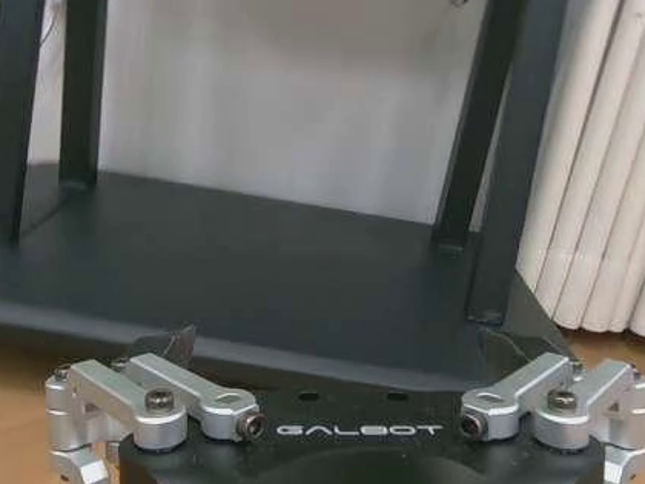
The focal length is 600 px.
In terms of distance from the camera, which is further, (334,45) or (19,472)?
(334,45)

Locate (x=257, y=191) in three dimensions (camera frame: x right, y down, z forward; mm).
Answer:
(-103, -80, 937)

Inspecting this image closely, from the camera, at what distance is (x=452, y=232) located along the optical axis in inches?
32.64

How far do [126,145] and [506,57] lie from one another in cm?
57.2

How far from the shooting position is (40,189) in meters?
0.773

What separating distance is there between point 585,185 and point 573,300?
0.508 feet

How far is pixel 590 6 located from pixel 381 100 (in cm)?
30.2

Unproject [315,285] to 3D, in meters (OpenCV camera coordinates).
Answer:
(-0.008, 0.046, 0.663)

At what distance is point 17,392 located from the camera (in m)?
0.555

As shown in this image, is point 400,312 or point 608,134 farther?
point 608,134

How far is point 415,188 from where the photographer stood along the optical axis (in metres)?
0.921

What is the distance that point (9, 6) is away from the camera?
575 mm

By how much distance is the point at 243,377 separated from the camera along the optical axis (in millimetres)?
526

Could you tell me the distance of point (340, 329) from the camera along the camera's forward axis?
58.5cm

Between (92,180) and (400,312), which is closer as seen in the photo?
(400,312)

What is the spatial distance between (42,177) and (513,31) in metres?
0.651

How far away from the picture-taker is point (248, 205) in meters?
0.865

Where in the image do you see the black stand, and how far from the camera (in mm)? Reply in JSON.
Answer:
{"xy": [209, 275], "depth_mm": 641}
